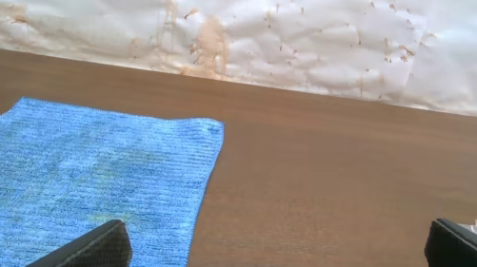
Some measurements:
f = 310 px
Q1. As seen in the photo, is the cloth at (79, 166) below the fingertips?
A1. no

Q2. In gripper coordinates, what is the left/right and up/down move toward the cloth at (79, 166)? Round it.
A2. 9 inches left, then 5 inches down

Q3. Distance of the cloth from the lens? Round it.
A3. 13 inches

